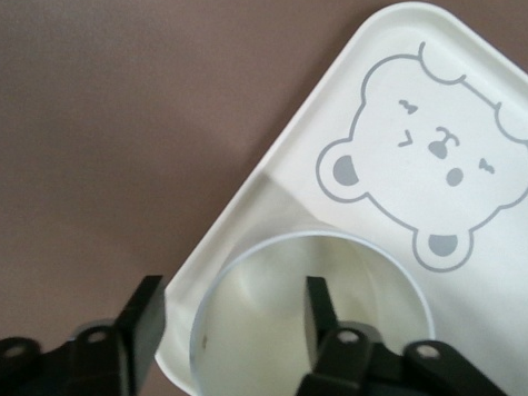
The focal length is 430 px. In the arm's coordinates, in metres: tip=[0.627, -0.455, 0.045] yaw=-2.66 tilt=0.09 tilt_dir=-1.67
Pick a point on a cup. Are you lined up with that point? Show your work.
Cup: at (248, 337)
Where the gripper would land: (234, 278)
Gap right in the picture ≈ 0.006 m
Gap up in the picture ≈ -0.022 m
Picture right, in the arm's axes = (cos(yaw), sin(yaw)) = (cos(-2.66), sin(-2.66)) = (-0.886, -0.463)
Picture up, in the arm's axes = (-sin(yaw), cos(yaw)) = (0.463, -0.886)
Move = gap right · picture right + gap up · picture up = 0.006 · (-0.886, -0.463) + (-0.022) · (0.463, -0.886) = (-0.016, 0.017) m
Goal = tip + move = (0.627, -0.455) + (-0.016, 0.017) = (0.611, -0.438) m
Length of the move = √((-0.016)² + 0.017²) = 0.023 m
Lined up (within 0.02 m)? 0.023 ≥ 0.02, so no
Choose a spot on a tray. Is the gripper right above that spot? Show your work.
Tray: at (426, 148)
Where the gripper would land: (234, 278)
Gap right in the picture ≈ 0.097 m
Gap up in the picture ≈ 0.060 m
Picture right, in the arm's axes = (cos(yaw), sin(yaw)) = (cos(-2.66), sin(-2.66)) = (-0.886, -0.463)
Picture up, in the arm's axes = (-sin(yaw), cos(yaw)) = (0.463, -0.886)
Move = gap right · picture right + gap up · picture up = 0.097 · (-0.886, -0.463) + 0.060 · (0.463, -0.886) = (-0.058, -0.098) m
Goal = tip + move = (0.627, -0.455) + (-0.058, -0.098) = (0.569, -0.553) m
Length of the move = √((-0.058)² + (-0.098)²) = 0.114 m
Lined up (within 0.02 m)? 0.114 ≥ 0.02, so no
